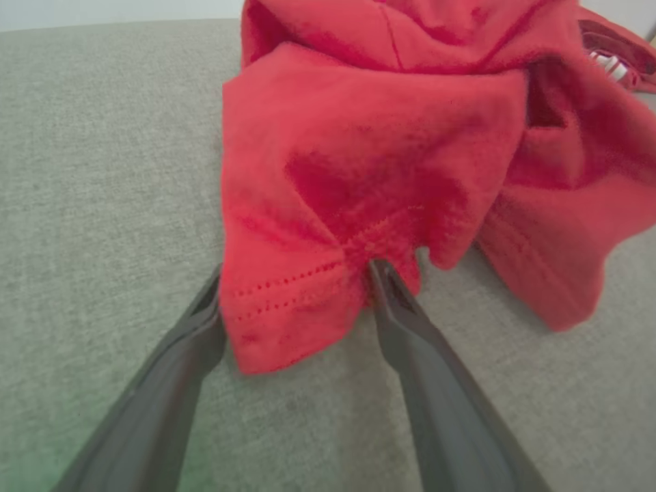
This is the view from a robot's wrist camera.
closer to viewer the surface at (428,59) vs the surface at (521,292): the surface at (428,59)
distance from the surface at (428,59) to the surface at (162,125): 122 mm
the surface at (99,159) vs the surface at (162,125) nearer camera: the surface at (99,159)
